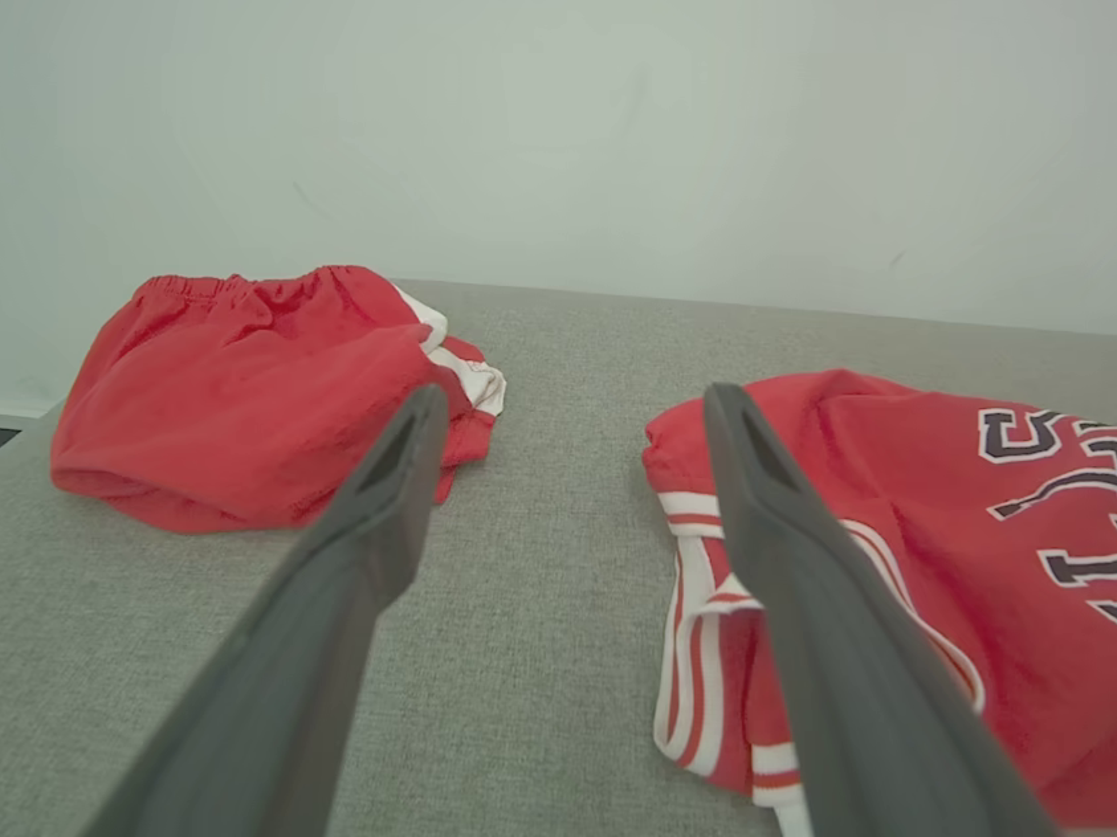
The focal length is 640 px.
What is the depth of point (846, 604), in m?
0.07
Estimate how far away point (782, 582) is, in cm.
7.8
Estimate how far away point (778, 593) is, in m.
0.08
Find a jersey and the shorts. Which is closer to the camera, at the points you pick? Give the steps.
Jersey: pixel (1111, 546), depth ≈ 20.7 cm
Shorts: pixel (237, 393), depth ≈ 27.8 cm
Depths: 20.7 < 27.8
Answer: jersey
